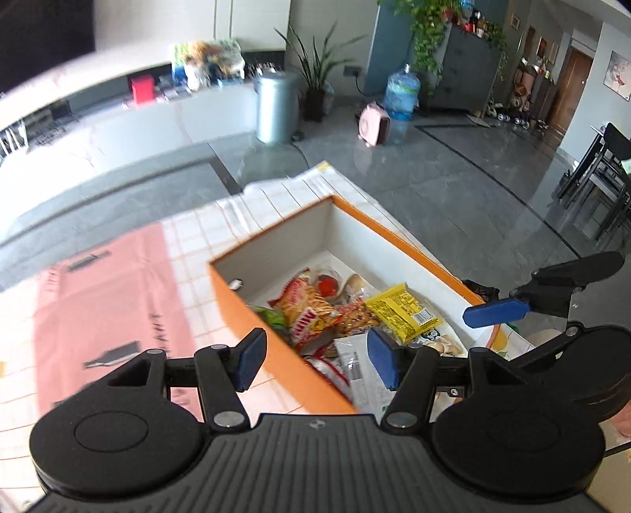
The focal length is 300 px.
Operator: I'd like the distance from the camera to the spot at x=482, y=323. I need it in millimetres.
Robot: ~195 mm
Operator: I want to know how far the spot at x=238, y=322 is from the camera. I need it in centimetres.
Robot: ~32.2 cm
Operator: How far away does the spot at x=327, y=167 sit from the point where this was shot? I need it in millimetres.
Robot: ~713 mm
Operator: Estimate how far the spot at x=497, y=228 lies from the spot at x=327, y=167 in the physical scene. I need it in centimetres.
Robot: ~111.4 cm
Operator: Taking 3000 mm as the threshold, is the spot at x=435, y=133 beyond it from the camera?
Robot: no
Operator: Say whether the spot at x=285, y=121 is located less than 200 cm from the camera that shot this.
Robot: yes
